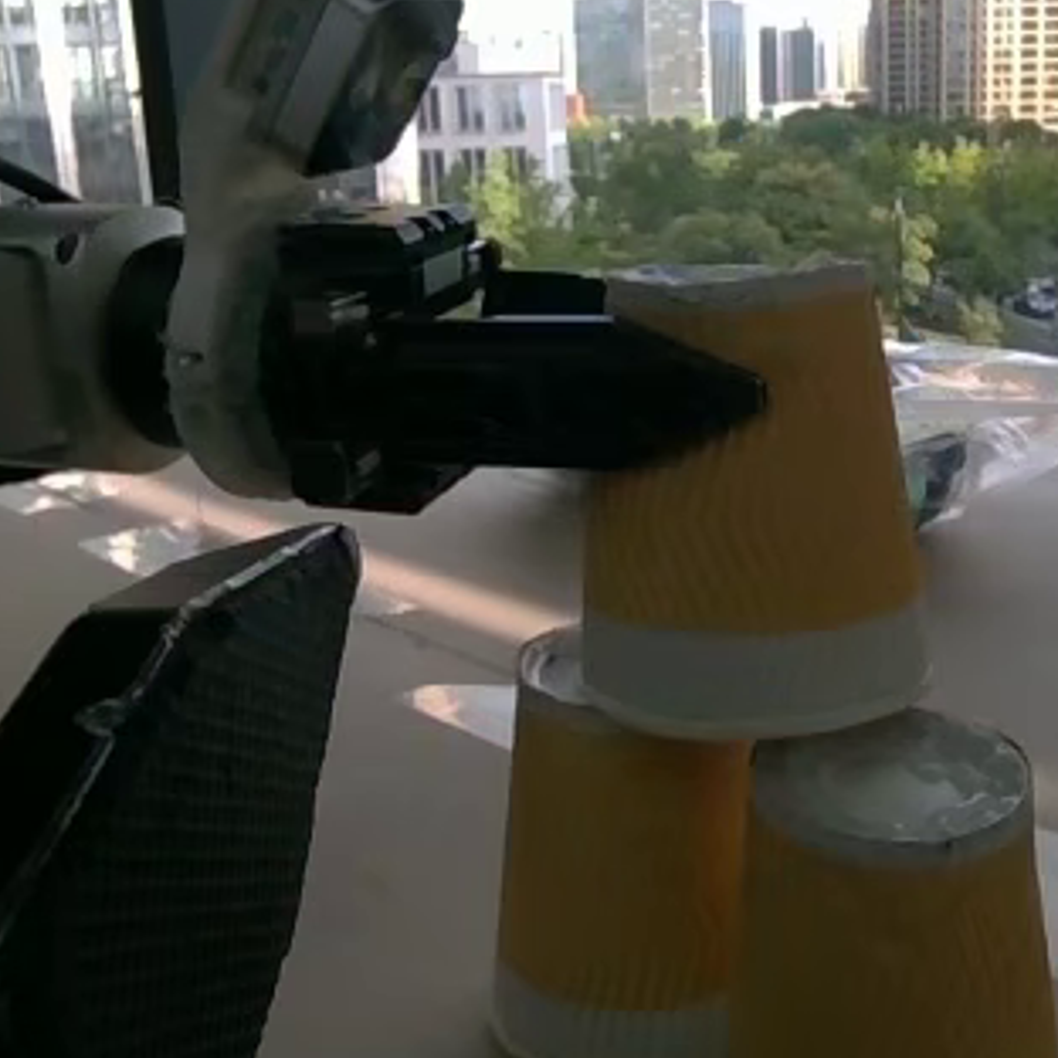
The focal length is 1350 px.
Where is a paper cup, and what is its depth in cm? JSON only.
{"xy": [754, 557], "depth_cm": 24.3}
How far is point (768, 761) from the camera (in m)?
0.25
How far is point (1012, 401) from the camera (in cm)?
64.8
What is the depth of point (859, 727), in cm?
25.1
